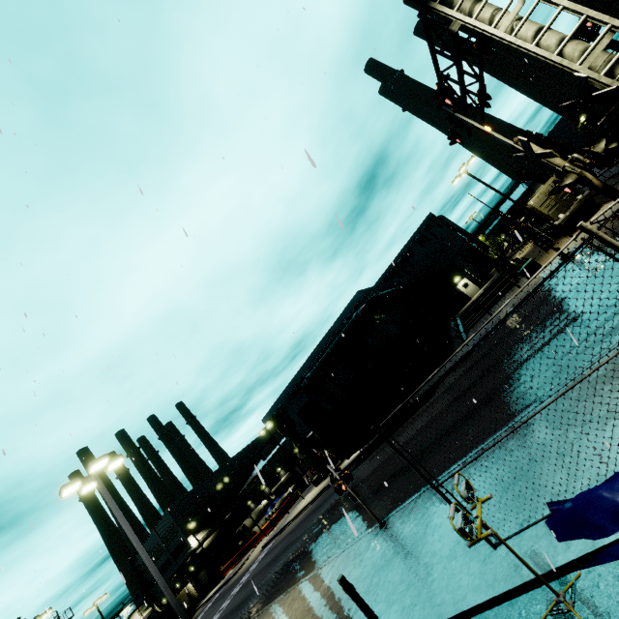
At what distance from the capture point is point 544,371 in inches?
426

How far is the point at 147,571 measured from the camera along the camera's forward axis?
64.0 meters

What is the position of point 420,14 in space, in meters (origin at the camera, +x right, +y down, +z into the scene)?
(2.71, -7.24, 7.59)

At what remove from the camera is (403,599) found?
23.5 ft

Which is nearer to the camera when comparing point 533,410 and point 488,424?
point 533,410

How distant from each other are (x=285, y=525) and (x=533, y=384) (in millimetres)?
35596

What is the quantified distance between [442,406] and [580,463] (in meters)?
13.6

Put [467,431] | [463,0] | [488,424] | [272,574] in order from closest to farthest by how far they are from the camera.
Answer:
[463,0], [488,424], [467,431], [272,574]

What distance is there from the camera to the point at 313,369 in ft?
114

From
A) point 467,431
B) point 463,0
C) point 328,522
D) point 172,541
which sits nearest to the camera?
point 463,0

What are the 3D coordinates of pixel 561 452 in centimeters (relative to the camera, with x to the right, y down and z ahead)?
(530, 300, 651)

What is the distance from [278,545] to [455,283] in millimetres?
36110

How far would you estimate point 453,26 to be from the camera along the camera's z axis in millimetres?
7301

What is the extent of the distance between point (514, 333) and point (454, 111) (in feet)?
45.3

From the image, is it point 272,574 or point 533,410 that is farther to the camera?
point 272,574

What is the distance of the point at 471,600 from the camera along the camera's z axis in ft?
18.1

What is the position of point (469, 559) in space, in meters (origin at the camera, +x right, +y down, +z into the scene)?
(3.28, 5.13, 6.35)

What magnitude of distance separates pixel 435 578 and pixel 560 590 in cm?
324

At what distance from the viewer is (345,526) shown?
16500 millimetres

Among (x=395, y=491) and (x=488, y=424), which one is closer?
(x=488, y=424)

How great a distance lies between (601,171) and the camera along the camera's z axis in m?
43.1

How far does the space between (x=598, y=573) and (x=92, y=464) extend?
15848 mm

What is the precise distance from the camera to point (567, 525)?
4.89 metres
